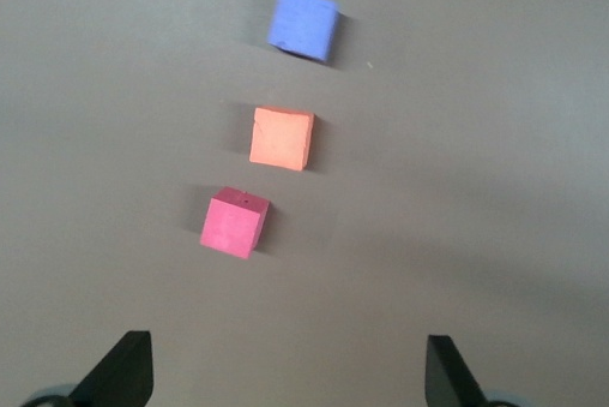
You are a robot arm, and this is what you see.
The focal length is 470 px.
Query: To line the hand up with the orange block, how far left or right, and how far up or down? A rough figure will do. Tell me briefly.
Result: Approximately 31 mm to the left and 82 mm up.
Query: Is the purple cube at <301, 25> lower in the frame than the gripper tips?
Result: No.
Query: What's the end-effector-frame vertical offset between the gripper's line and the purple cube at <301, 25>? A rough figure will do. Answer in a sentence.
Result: The purple cube at <301, 25> is 200 mm up.
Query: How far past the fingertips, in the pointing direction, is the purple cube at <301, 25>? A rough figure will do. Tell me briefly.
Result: 342 mm forward.
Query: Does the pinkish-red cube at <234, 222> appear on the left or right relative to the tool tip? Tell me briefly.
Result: Left, no doubt.
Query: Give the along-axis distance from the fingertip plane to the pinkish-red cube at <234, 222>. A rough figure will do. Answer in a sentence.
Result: The pinkish-red cube at <234, 222> is 373 mm ahead.
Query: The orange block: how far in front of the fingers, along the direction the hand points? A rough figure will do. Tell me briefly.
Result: 358 mm.
